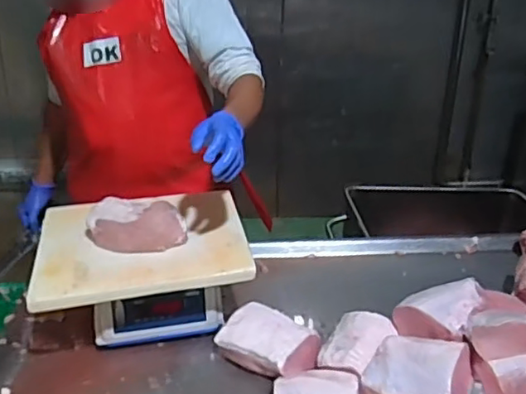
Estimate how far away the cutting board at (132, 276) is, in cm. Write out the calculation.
Edges: (30, 274), (248, 241)
Actual span: about 41.6 cm
Span in pixels = sqrt((248 - 30)^2 + (274 - 241)^2) = 220 px
Focal length: about 580 px
Distance = focal length * actual span / span in pixels = 580 * 41.6 / 220 = 109.7 cm
